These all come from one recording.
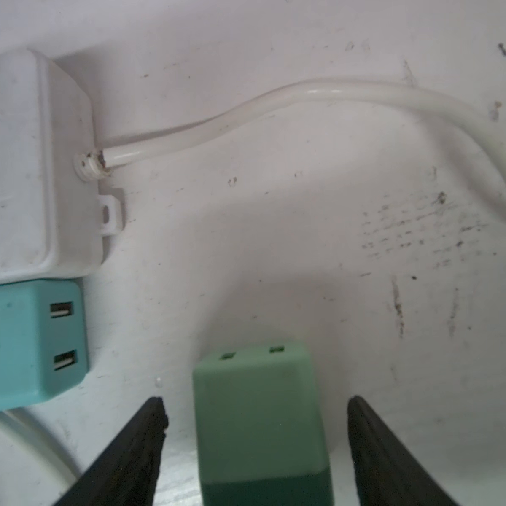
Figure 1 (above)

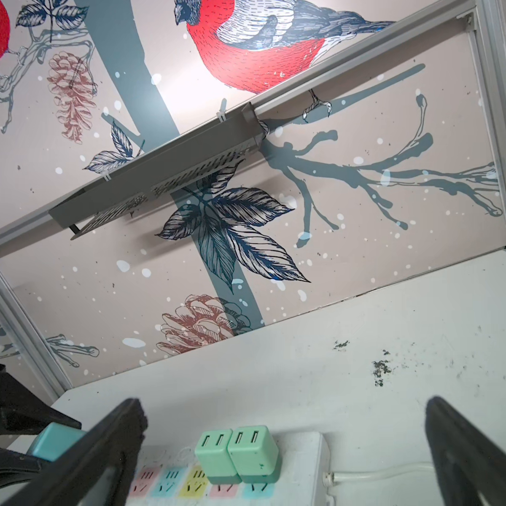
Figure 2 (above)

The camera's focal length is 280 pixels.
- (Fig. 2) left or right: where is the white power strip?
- Left.
